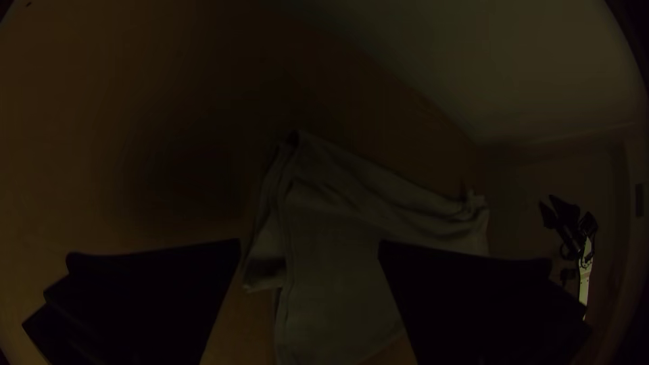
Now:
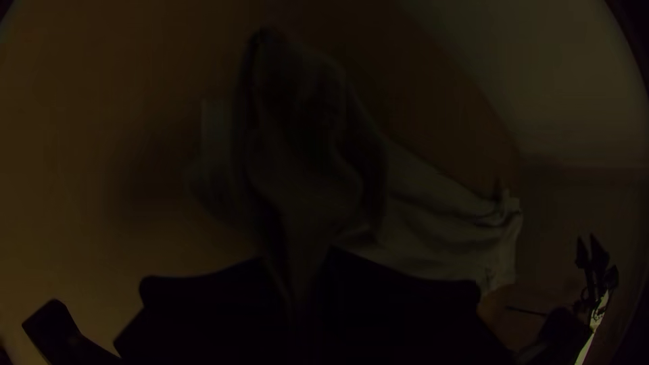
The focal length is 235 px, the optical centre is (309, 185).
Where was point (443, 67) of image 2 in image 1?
[372, 81]
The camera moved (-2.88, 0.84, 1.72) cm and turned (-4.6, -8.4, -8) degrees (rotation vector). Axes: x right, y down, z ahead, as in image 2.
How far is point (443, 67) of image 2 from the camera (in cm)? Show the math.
In image 1: (372, 81)
Lens distortion: too large to triangulate
Depth ≈ 23.1 cm
